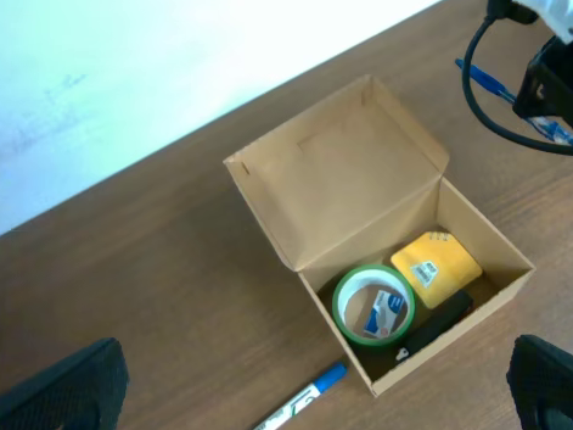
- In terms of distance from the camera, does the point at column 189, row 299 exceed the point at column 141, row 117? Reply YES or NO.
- NO.
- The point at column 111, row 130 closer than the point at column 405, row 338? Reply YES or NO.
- NO.
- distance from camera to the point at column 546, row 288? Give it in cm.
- It's roughly 42.6 centimetres from the lens.
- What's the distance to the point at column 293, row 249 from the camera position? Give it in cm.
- Depth: 41.9 centimetres.
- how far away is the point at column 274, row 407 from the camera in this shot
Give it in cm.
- The point at column 274, row 407 sits about 44.9 centimetres away.
